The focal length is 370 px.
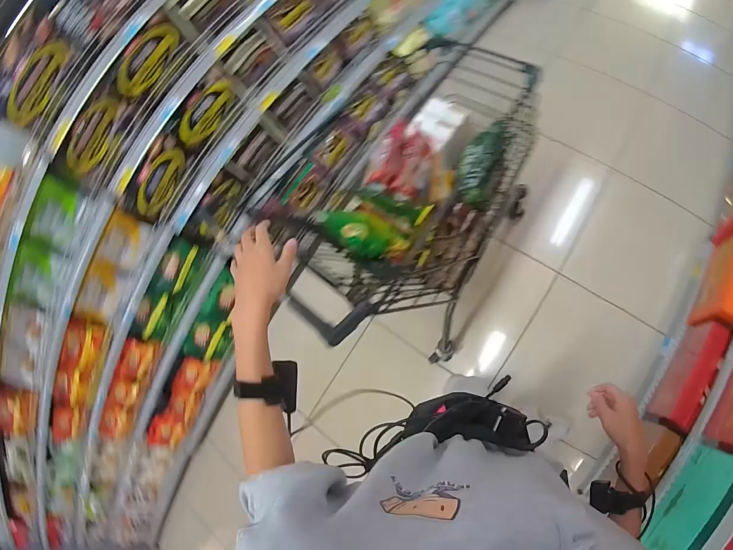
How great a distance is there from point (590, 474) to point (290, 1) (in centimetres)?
224.4

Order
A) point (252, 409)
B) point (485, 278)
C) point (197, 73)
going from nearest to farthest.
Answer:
1. point (252, 409)
2. point (197, 73)
3. point (485, 278)

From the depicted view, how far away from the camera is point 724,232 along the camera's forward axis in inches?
36.94

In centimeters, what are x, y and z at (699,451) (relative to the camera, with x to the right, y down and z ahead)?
(85.4, 51.3, 60.1)

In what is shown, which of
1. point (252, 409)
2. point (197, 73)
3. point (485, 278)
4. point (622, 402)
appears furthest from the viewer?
point (485, 278)

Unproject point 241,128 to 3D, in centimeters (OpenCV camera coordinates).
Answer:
(-51.0, -54.9, 130.6)

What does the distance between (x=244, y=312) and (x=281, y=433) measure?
0.155 meters

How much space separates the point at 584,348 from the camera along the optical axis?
1.456m

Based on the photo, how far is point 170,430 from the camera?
1.809m

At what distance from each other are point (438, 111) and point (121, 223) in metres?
1.235

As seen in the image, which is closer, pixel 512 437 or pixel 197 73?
pixel 512 437

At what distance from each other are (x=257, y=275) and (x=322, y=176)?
1.255 m

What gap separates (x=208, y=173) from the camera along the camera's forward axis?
50.83 inches

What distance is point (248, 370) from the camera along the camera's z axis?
42.2cm

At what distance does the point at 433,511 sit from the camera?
213mm

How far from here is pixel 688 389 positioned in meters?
0.804

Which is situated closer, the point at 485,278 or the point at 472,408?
the point at 472,408

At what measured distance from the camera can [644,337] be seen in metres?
1.272

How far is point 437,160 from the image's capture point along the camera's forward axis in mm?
1088

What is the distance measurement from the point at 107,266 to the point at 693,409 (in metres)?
2.107

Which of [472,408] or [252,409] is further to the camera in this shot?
[472,408]

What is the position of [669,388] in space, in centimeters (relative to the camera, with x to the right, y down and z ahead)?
(102.2, 42.8, 91.7)

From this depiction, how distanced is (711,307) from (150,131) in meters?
1.993
